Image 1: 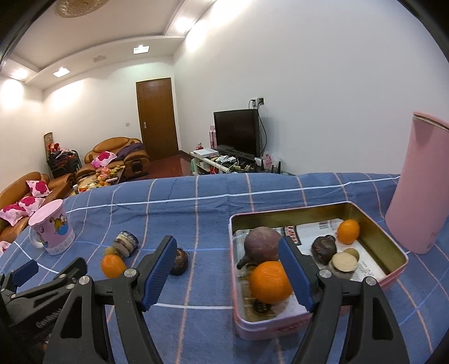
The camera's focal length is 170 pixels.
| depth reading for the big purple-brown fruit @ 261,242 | 175 millimetres |
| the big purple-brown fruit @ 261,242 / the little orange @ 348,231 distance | 137 millimetres |
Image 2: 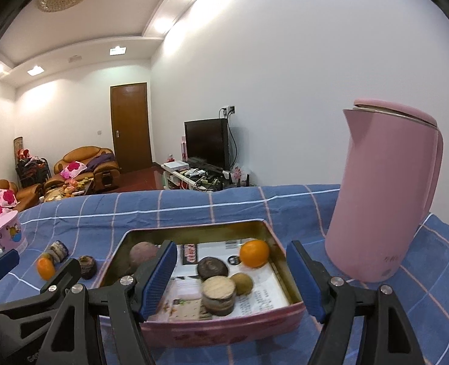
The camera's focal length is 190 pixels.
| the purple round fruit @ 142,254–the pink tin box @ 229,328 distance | 127 millimetres |
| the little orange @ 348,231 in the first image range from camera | 195 millimetres |
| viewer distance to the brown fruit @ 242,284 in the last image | 175 millimetres |
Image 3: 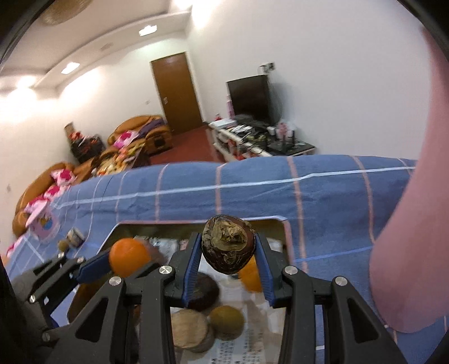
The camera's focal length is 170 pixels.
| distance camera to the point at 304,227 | 167 millimetres |
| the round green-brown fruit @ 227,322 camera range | 100 millimetres |
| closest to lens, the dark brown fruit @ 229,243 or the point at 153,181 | the dark brown fruit @ 229,243 |
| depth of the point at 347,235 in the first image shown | 194 millimetres |
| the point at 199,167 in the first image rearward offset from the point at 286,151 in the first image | 943 millimetres |
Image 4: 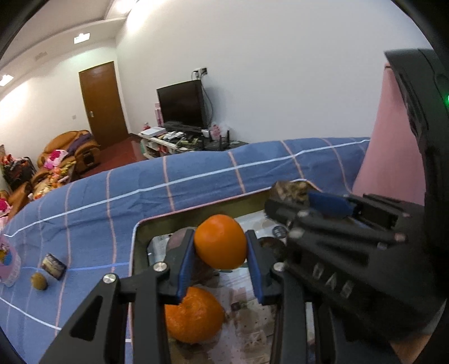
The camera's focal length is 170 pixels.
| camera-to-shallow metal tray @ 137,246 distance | 141 millimetres |
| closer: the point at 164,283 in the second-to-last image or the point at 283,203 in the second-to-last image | the point at 164,283 in the second-to-last image |
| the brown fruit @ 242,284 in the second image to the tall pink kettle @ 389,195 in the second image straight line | 183 millimetres |
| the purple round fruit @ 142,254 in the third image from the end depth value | 187 millimetres |
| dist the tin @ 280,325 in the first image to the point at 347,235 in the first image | 167 millimetres |
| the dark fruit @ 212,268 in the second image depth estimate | 197 millimetres |
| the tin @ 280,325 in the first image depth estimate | 97 millimetres |
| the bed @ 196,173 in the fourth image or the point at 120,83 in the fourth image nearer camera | the bed @ 196,173 in the fourth image |
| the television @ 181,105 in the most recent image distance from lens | 1472 millimetres |
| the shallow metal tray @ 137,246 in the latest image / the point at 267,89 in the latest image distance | 1175 millimetres |
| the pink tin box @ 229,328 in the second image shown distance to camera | 111 millimetres |
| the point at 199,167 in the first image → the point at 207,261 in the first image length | 2190 millimetres |
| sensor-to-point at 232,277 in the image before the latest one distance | 154 millimetres |
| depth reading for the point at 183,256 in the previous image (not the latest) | 93 millimetres |
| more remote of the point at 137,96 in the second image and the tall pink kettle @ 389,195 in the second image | the point at 137,96 in the second image |
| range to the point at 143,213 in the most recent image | 197 millimetres |
